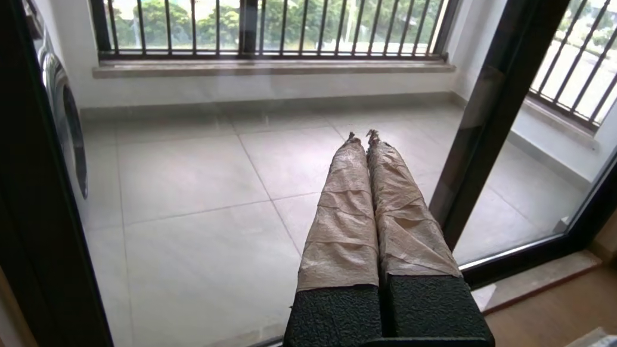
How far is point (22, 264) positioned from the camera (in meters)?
0.632

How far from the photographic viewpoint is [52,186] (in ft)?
1.918

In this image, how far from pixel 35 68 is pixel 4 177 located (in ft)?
0.534

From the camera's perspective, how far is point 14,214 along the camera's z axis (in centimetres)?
58.0

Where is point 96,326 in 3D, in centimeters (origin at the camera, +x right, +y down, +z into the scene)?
(-42.5, 30.7, 79.8)

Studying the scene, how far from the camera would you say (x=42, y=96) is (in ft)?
1.681

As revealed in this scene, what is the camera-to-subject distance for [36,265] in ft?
2.126

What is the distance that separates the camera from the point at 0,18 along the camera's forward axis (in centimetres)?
44.6

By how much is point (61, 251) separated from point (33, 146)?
207mm

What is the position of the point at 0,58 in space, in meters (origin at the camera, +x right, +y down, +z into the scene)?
(-0.356, -0.133, 0.467)

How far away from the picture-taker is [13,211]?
577mm

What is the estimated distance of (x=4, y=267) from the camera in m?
0.623

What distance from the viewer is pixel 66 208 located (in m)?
0.615

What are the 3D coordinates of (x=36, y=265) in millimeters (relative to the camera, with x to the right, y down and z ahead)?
(-440, 149, 650)
